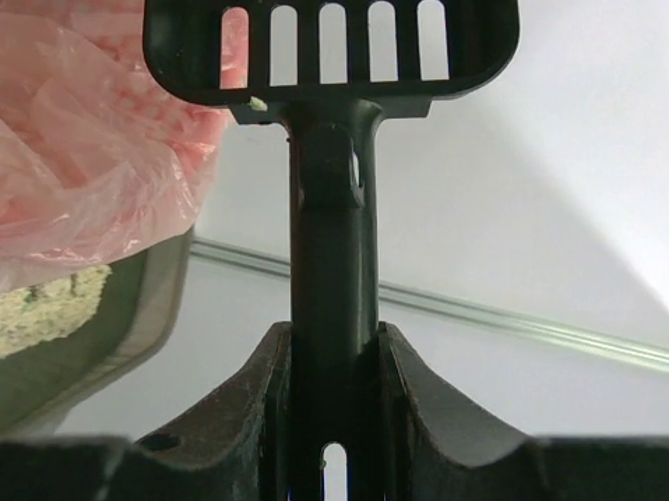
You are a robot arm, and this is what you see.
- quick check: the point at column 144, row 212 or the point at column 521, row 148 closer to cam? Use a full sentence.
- From the camera's viewpoint, the closer of the point at column 144, row 212 and the point at column 521, row 148 is the point at column 144, row 212.
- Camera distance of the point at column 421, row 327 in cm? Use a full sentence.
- In this image, the depth of the point at column 421, row 327 is roughly 89.1 cm.
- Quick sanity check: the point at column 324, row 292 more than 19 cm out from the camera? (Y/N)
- N
